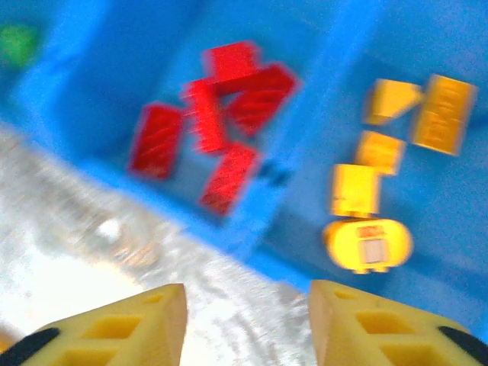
Operator: Work out how far left or right the yellow brick at <446, 110> is from the claw. Use cm. Use a full sentence.
Robot: The lateral shift required before the jaws line up with the yellow brick at <446, 110> is 17.2 cm to the right.
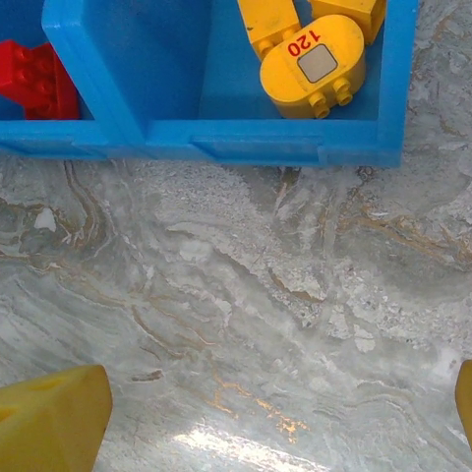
Operator: Work out how far left or right the blue bin at <163, 73> is from the claw. Use cm. Use a full sentence.
Robot: The lateral shift required before the jaws line up with the blue bin at <163, 73> is 6.9 cm to the left.
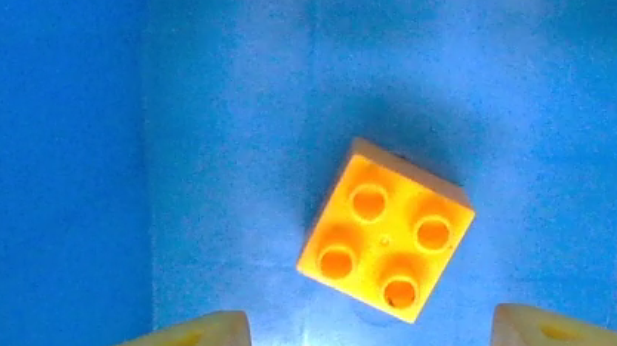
Operator: Work out how far left or right the orange-yellow lego at <388, 231> is from the claw. Use cm. Use a full sentence.
Robot: The lateral shift required before the jaws line up with the orange-yellow lego at <388, 231> is 0.4 cm to the right.
